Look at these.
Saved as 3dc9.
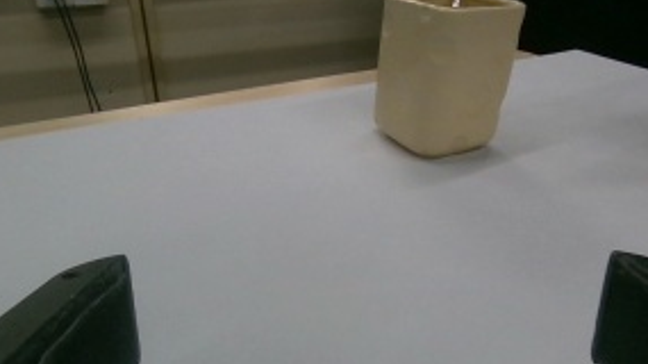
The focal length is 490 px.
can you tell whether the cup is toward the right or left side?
Right.
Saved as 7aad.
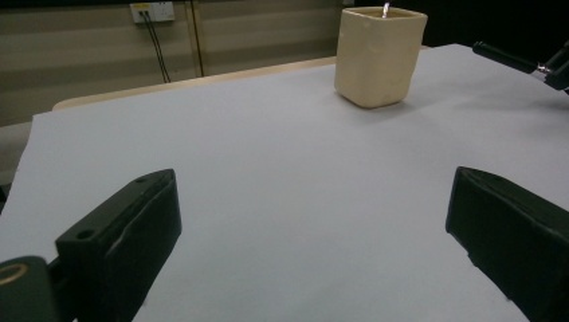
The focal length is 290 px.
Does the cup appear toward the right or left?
Right.
